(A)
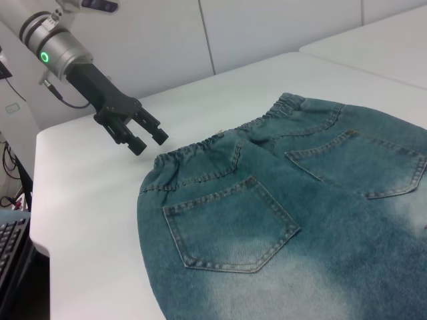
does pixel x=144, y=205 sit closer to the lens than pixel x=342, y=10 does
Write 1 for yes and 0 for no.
1
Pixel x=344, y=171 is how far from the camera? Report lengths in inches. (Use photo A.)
about 17.9 in
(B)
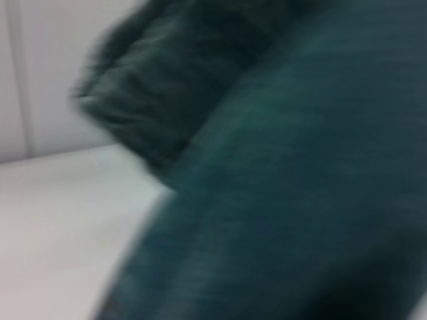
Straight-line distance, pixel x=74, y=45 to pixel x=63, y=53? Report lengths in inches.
about 0.8 in
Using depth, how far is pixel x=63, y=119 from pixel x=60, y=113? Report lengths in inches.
about 0.5 in
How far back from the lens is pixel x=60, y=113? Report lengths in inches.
about 26.0 in
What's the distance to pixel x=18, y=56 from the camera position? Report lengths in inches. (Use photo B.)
about 23.5 in
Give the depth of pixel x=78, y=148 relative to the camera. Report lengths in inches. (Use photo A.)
about 27.6 in
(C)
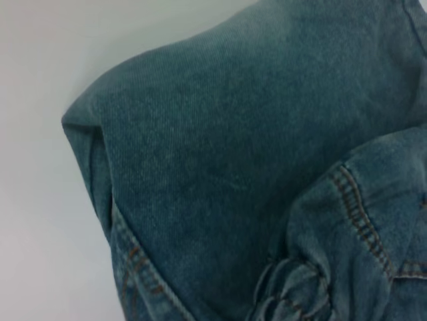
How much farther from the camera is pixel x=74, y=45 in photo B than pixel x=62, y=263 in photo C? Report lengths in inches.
17.1 in
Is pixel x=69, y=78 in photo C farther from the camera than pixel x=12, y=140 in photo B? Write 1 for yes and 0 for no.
0
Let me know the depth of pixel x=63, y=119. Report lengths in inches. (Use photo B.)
about 26.2 in
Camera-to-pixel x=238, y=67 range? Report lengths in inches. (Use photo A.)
about 35.2 in
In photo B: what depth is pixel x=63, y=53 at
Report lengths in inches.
about 24.8 in
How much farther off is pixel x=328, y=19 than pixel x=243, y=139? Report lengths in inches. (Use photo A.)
about 13.9 in
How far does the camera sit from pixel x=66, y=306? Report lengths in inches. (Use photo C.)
about 7.9 in
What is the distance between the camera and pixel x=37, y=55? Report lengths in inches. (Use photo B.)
about 24.0 in
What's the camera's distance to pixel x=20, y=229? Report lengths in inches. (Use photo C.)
about 7.8 in
